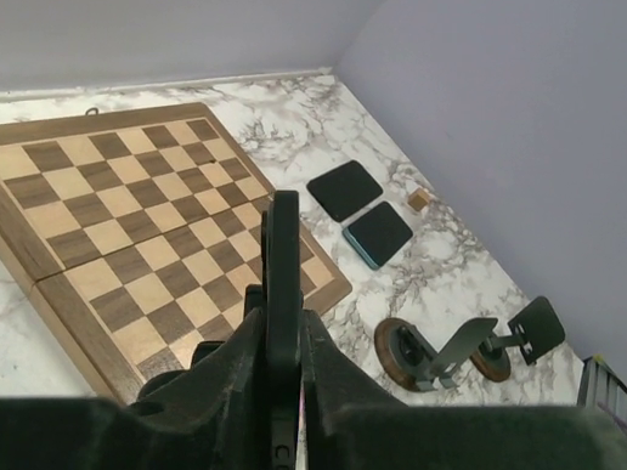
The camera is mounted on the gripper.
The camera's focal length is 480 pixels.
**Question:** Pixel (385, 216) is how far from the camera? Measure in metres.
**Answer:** Roughly 0.710 metres

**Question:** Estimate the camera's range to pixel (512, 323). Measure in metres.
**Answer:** Roughly 0.686 metres

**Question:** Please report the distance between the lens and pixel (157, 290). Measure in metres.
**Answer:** Roughly 0.384 metres

